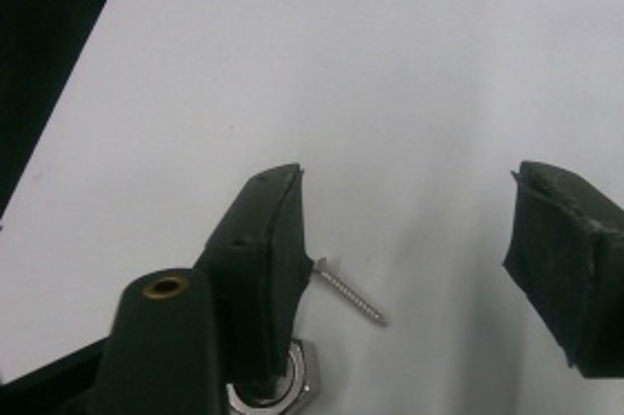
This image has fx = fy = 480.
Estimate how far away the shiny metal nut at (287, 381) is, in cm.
10.5
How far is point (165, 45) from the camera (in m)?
0.169
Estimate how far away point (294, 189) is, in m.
0.097
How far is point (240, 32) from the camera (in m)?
0.166
